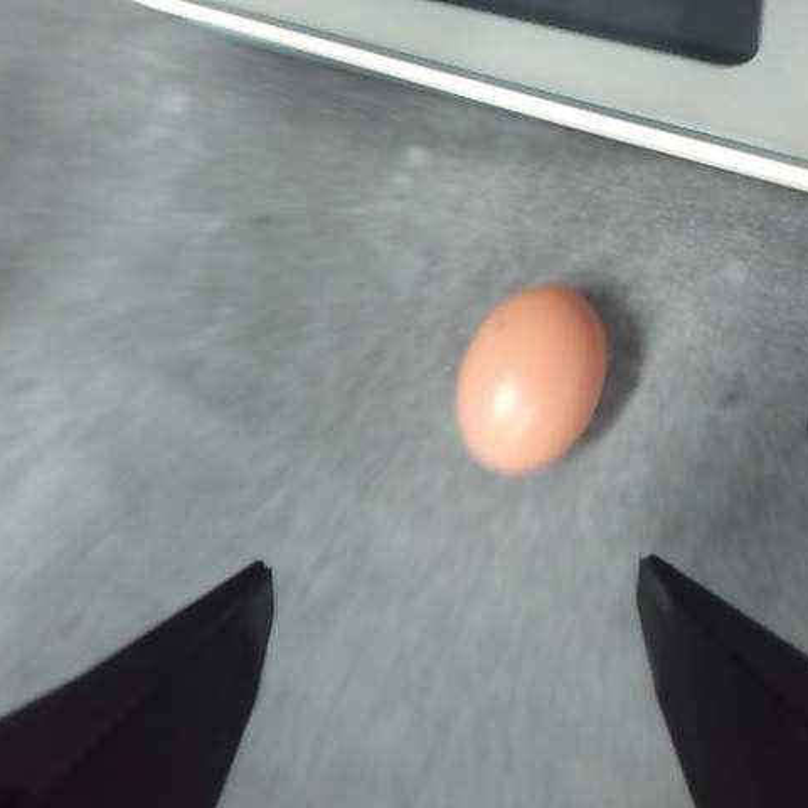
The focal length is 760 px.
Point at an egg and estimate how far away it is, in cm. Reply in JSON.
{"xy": [532, 371], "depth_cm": 21.9}
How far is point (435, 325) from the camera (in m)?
0.27
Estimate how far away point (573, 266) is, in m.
0.26
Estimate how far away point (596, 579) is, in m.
0.24
